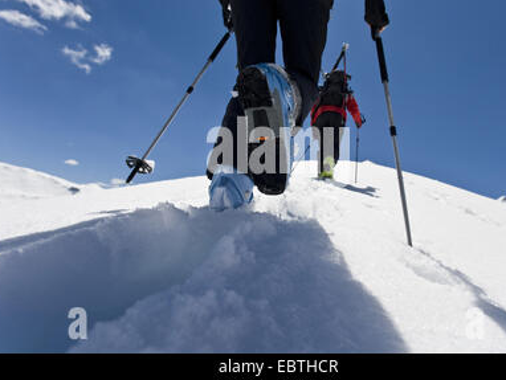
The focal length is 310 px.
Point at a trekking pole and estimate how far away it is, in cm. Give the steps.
Pixel: (394, 133)
Endpoints: (378, 35), (409, 244)
Apparent size = sqrt((409 - 378)**2 + (244 - 35)**2) = 211 px
Real size ~ 121.6 cm
Depth = focal length * real size / apparent size = 310 * 121.6 / 211 = 178.7 cm
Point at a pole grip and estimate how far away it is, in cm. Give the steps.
Pixel: (382, 60)
Endpoints: (378, 36), (384, 82)
Apparent size = sqrt((384 - 378)**2 + (82 - 36)**2) = 46 px
Real size ~ 26.9 cm
Depth = focal length * real size / apparent size = 310 * 26.9 / 46 = 181.3 cm
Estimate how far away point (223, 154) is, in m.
1.270
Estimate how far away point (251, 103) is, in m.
1.188
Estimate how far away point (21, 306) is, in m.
0.707
